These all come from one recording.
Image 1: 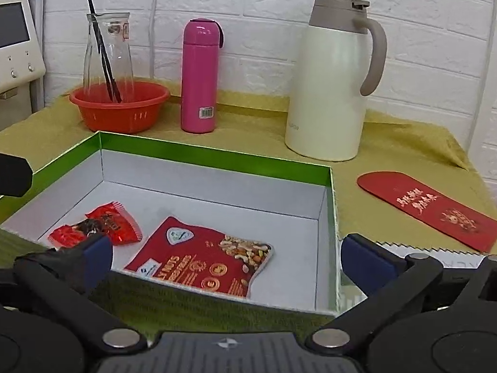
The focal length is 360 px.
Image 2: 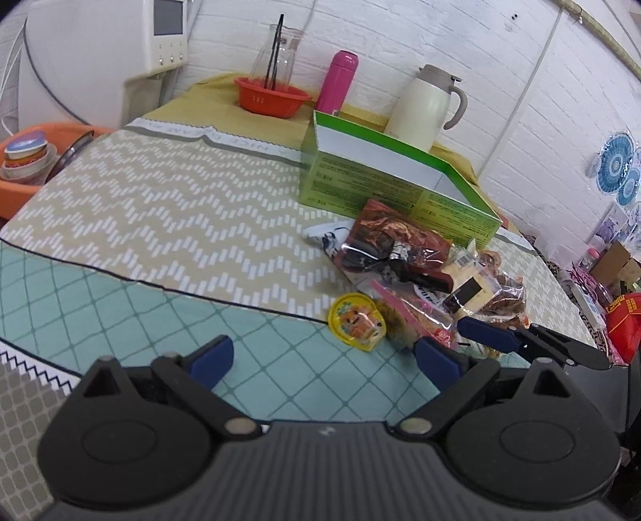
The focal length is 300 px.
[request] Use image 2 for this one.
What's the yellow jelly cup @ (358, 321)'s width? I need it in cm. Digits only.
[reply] 4.7
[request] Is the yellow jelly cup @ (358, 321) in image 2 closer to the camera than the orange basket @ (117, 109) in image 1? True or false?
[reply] true
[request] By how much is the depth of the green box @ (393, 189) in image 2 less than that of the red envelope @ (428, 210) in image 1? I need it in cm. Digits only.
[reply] 9.3
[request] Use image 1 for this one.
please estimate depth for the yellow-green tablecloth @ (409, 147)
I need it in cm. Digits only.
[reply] 61.4
